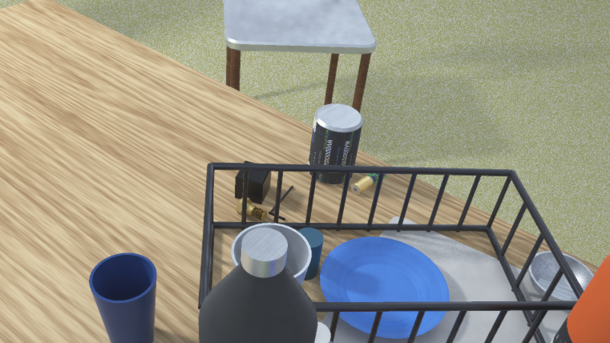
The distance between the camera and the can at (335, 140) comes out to 856 mm.
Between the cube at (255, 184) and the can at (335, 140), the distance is 135 mm.
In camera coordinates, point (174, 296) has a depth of 716 mm.
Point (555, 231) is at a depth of 1816 mm.
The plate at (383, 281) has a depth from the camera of 764 mm.
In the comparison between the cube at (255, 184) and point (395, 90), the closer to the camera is the cube at (255, 184).
